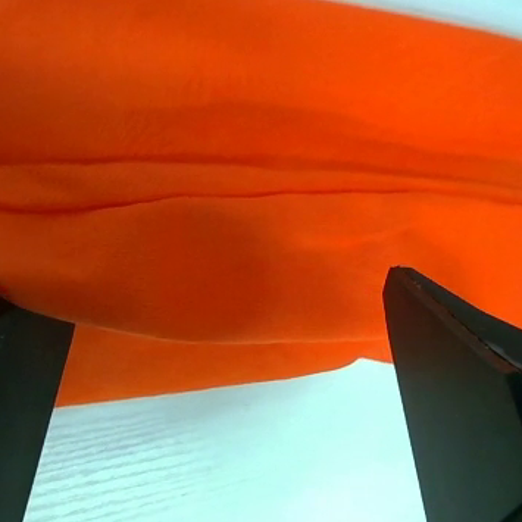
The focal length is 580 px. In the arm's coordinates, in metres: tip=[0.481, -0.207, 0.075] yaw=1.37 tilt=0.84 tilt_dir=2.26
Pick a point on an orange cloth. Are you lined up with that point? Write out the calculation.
Orange cloth: at (188, 166)
Where the gripper would land if lowered straight down: (181, 250)
Offset right in the picture ≈ 0.011 m
Offset up in the picture ≈ 0.023 m
Picture right, in the arm's axes = (cos(yaw), sin(yaw)) = (cos(1.37), sin(1.37)) = (0.199, 0.980)
Picture up, in the arm's axes = (-sin(yaw), cos(yaw)) = (-0.980, 0.199)
Move = offset right × picture right + offset up × picture up = 0.011 × (0.199, 0.980) + 0.023 × (-0.980, 0.199) = (-0.020, 0.015) m
New position = tip + move = (0.481, -0.207) + (-0.020, 0.015) = (0.461, -0.192) m
Distance to move = √((-0.020)² + 0.015²) = 0.025 m
Lined up (within 0.02 m)? 0.025 ≥ 0.02, so no
